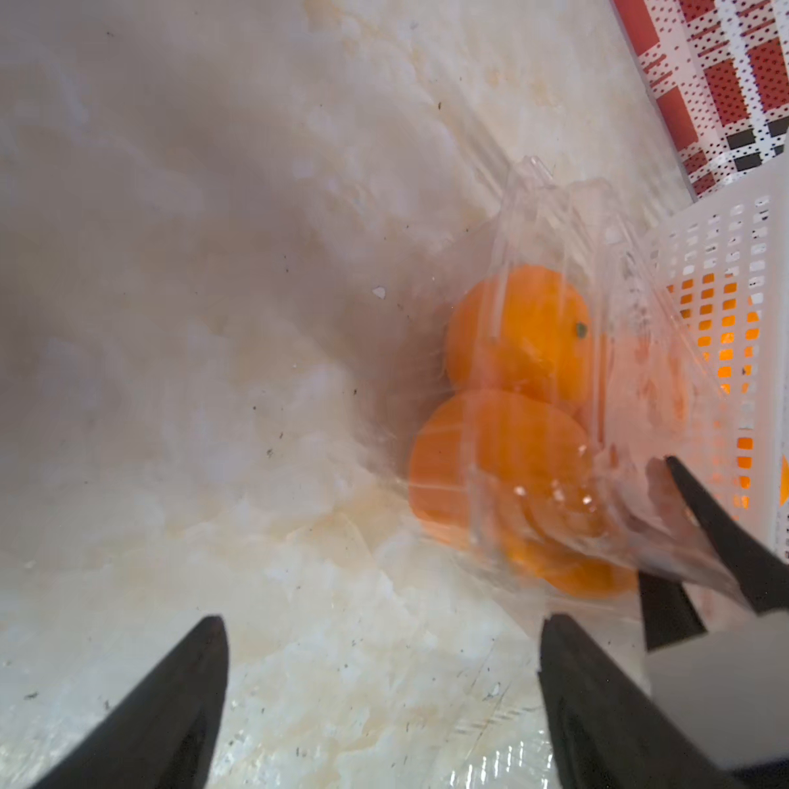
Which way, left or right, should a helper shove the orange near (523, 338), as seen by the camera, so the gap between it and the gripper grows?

right

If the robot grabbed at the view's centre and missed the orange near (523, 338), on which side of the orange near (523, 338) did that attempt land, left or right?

left

